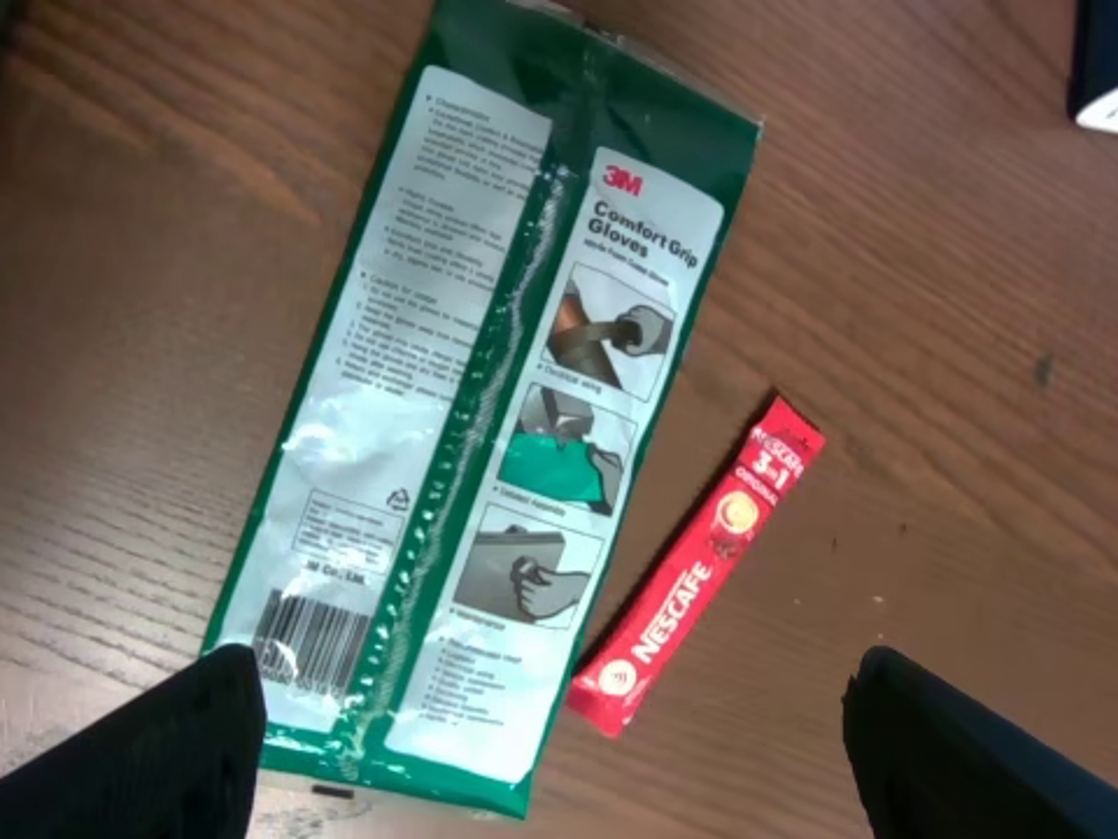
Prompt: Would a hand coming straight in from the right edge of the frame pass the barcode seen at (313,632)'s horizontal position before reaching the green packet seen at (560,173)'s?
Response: no

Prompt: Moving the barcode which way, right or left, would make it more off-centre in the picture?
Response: left

